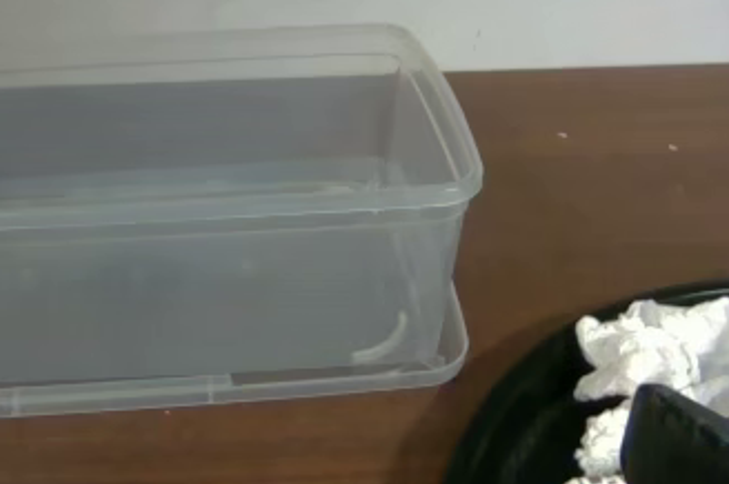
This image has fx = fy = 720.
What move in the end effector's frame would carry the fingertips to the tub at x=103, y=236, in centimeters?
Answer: left by 6.5 cm / down by 6.8 cm / forward by 16.1 cm
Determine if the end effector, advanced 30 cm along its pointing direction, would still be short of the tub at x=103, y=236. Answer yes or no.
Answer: no
